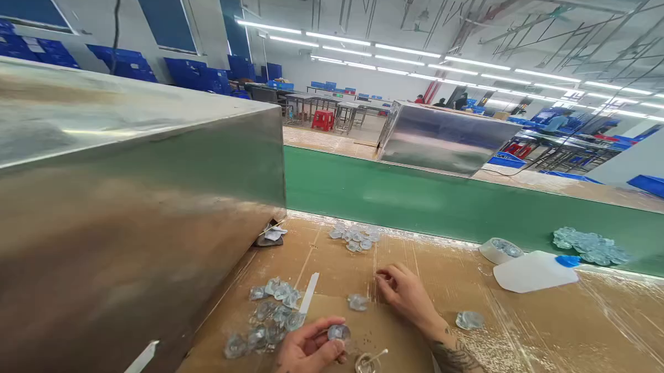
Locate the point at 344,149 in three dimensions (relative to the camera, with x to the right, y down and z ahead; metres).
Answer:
(0.082, -0.313, 1.097)

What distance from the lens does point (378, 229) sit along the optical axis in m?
0.525

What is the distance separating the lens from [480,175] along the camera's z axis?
103.9 centimetres

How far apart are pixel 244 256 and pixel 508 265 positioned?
2.159ft

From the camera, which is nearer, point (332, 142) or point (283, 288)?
point (283, 288)

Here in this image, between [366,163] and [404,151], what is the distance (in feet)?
0.856

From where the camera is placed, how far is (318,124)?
12.143ft

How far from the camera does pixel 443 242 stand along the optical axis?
1.695 feet

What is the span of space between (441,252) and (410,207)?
65.6 cm

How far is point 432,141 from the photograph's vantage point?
95.6 centimetres

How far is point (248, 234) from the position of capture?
352mm

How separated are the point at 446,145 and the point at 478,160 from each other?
25.3 centimetres

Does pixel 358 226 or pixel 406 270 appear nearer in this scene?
pixel 406 270

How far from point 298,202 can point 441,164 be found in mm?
968

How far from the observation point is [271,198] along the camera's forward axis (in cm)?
40.2

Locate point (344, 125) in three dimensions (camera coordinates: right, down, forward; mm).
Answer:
(304, -1830, 3899)

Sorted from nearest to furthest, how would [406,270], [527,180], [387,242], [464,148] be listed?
1. [406,270]
2. [387,242]
3. [464,148]
4. [527,180]

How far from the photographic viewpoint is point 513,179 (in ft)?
3.624

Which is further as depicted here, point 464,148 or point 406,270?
point 464,148

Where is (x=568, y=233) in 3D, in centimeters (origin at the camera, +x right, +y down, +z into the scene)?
(94.1, 25.2, 61.4)

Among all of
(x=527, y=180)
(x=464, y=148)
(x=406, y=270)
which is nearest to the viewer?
(x=406, y=270)

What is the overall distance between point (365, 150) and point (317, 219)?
795 millimetres

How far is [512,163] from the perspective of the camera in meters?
2.061
